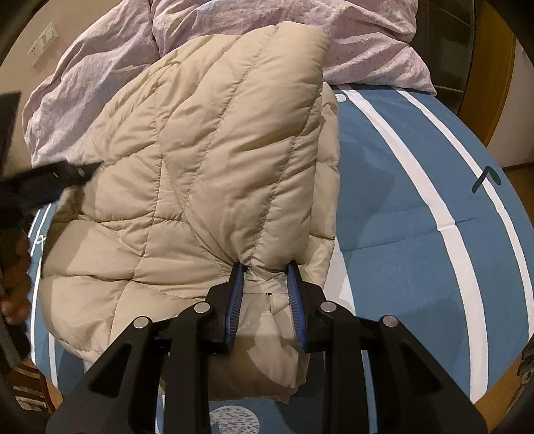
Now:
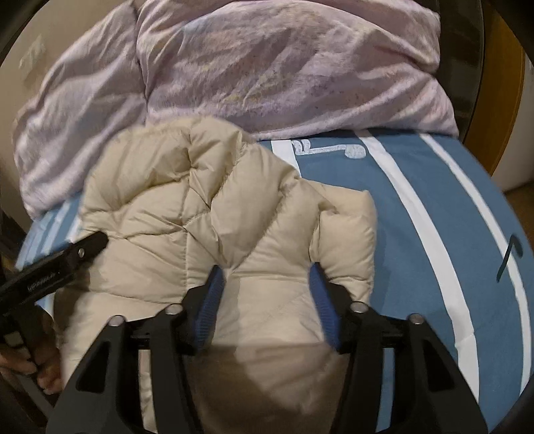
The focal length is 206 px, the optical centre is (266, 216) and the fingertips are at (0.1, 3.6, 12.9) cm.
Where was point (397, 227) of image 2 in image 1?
[370, 141]
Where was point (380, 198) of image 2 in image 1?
[355, 123]
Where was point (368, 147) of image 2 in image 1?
[348, 95]
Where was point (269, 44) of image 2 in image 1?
[265, 20]
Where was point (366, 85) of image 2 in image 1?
[344, 49]
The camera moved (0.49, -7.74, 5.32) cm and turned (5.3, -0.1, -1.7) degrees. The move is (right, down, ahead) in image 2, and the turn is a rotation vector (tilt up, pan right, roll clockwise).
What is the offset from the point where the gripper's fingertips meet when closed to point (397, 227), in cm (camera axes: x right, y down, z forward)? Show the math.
In image 1: (370, 141)
Lens distortion: too large to triangulate
Depth ≈ 17.0 cm
Right of the camera ≈ 12.6 cm
Down from the camera ≈ 1.1 cm
Offset = (right, down, depth) - fingertips = (12.6, 1.1, 17.0) - (0.1, 3.6, 12.9) = (12.5, -2.5, 4.1) cm
Would closing now pinch that exact spot? no
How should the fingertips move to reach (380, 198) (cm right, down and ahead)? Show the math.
In image 1: (355, 123)
Lens distortion: too large to triangulate
Depth ≈ 19.5 cm
Right of the camera ≈ 12.1 cm
Down from the camera ≈ -1.9 cm
Offset = (right, down, depth) - fingertips = (12.1, -1.9, 19.5) - (0.1, 3.6, 12.9) = (12.0, -5.5, 6.6) cm
Would closing now pinch that exact spot? no
